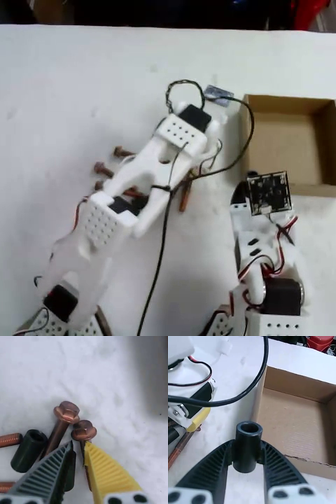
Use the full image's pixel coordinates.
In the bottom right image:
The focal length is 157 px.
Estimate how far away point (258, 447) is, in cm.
12.0
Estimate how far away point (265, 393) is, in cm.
28.5
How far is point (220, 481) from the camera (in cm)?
8.9
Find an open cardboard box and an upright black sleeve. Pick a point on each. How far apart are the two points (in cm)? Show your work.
Open cardboard box: pixel (302, 388), depth: about 28.0 cm
Upright black sleeve: pixel (249, 435), depth: about 11.1 cm
Difference in the image plane: about 11.2 cm
Depth difference = 28.0 - 11.1 = 16.9 cm
Straight-line distance = sqrt(difference in the image plane^2 + depth difference^2) = sqrt(11.2^2 + 16.9^2) = 20.3 cm
